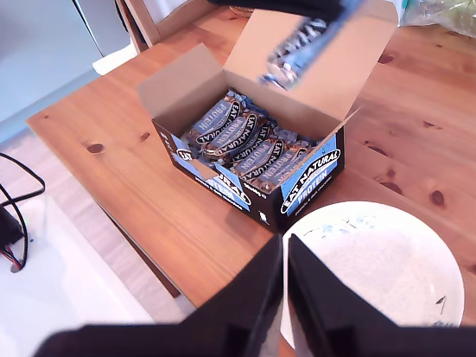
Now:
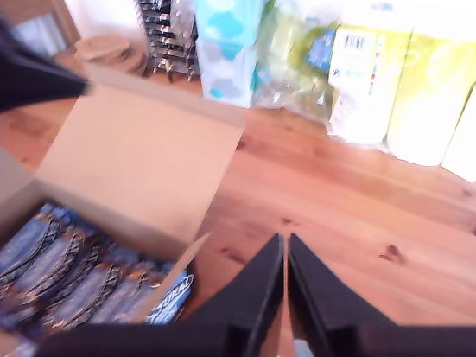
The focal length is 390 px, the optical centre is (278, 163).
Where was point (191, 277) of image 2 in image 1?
[339, 151]
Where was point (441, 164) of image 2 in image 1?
out of view
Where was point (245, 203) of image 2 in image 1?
[389, 108]
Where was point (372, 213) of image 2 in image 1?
out of view
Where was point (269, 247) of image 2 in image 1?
on the gripper
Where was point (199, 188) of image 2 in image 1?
[353, 76]
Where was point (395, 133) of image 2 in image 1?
out of view
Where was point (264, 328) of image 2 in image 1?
on the gripper
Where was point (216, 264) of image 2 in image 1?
[359, 151]
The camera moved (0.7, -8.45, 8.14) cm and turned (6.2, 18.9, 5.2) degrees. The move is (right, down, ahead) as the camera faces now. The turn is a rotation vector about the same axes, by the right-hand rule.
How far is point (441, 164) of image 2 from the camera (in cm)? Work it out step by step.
Match in image 1: out of view, so can't triangulate
Depth: about 65.1 cm
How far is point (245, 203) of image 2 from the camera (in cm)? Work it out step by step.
Match in image 1: (389, 108)
Lens distortion: small
Corrected for the turn = (389, 108) rotated by (-6.2, -18.9, -5.2) degrees = (254, 148)
Parallax in y = 148 - 203 = -55 px
Pixels from centre = 148 - 163 = -15 px
Depth = (focal length * move down - pixels from centre * move ahead) / parallax = (390 * (-8.45) - (-15) * 8.14) / (-55) = (-3295.5 - (-122.1)) / (-55) = -3173.4 / (-55) = 57.7 cm
